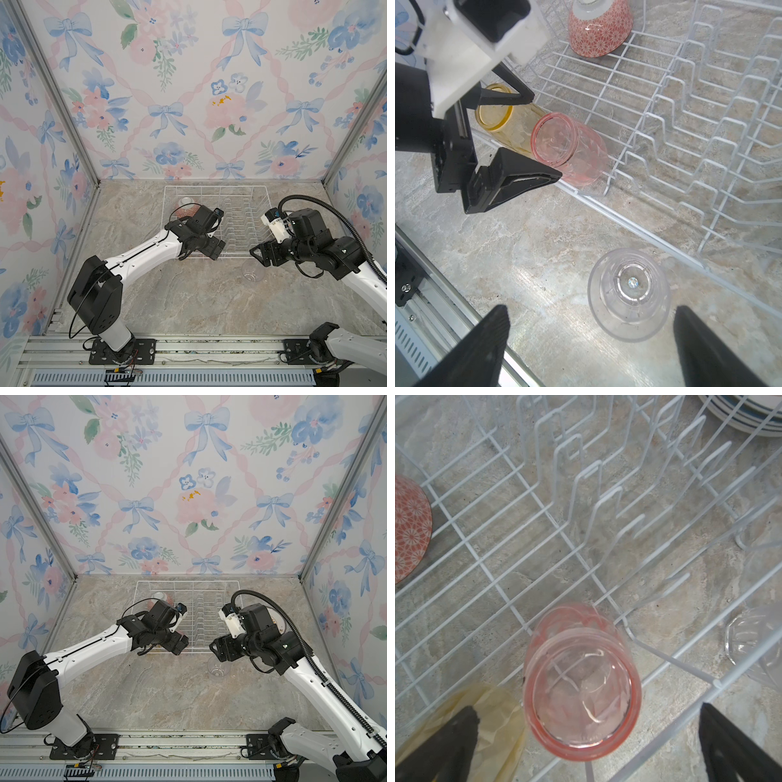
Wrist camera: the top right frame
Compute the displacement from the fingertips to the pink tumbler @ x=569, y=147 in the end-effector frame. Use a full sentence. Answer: The move that takes the tool tip to the pink tumbler @ x=569, y=147, in its own frame, is 2.2 centimeters to the left, 2.0 centimeters up and 18.3 centimeters forward.
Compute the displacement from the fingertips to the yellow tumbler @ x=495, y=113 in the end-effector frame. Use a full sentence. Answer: The move that takes the tool tip to the yellow tumbler @ x=495, y=113, in its own frame, is 12.5 centimeters to the left, 4.5 centimeters up and 24.5 centimeters forward.
